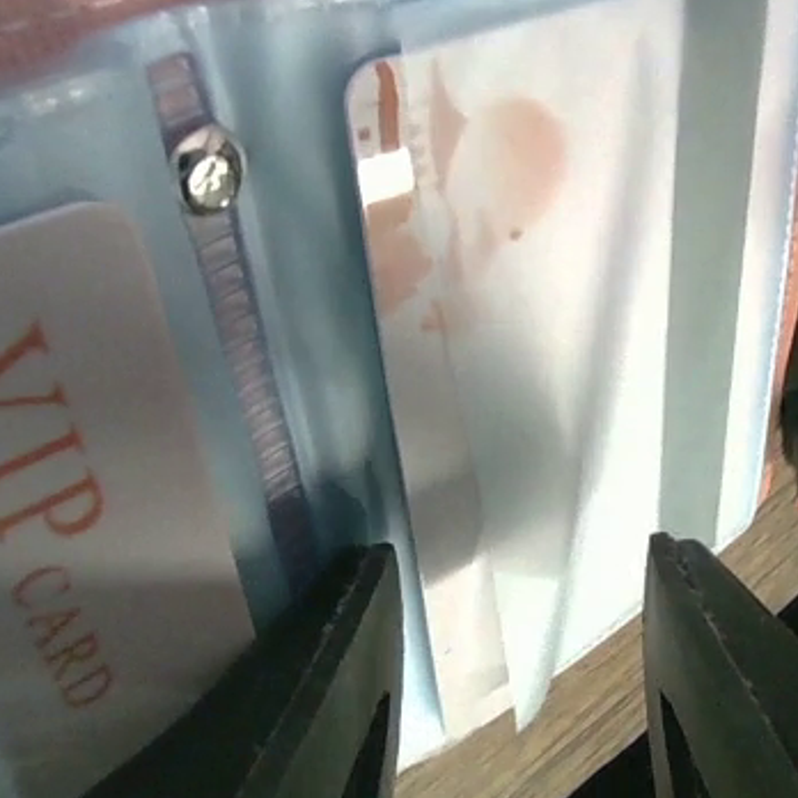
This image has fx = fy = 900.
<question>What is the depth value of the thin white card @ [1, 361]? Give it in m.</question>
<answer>0.055 meters</answer>
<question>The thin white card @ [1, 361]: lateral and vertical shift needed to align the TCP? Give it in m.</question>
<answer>left by 0.032 meters, up by 0.043 meters</answer>
